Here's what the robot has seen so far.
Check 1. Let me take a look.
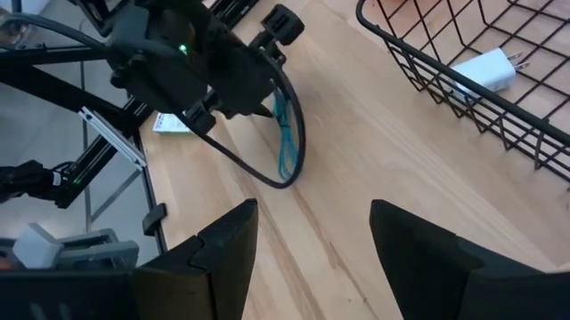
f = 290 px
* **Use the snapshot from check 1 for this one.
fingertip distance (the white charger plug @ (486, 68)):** 25 centimetres
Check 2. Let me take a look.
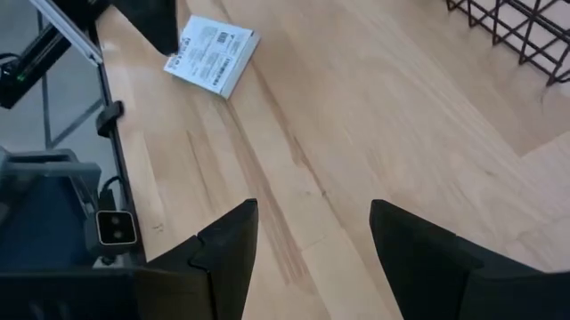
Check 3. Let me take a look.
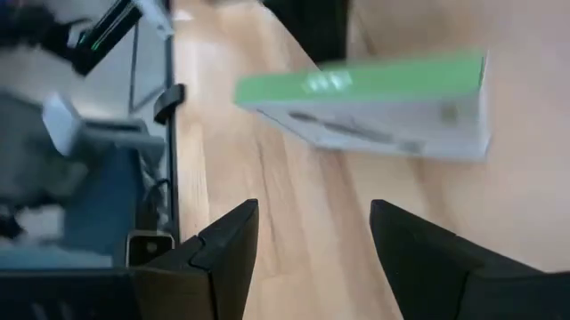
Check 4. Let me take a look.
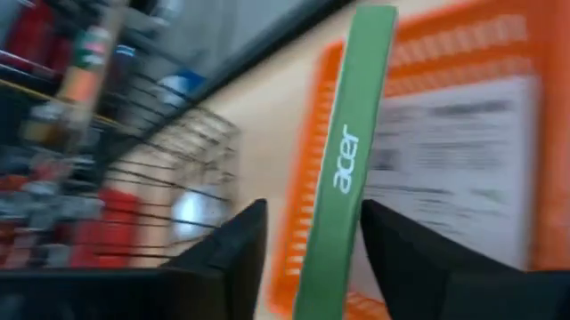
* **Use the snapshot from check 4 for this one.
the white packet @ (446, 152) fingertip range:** 9 centimetres
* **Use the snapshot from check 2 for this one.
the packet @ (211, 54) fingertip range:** 31 centimetres
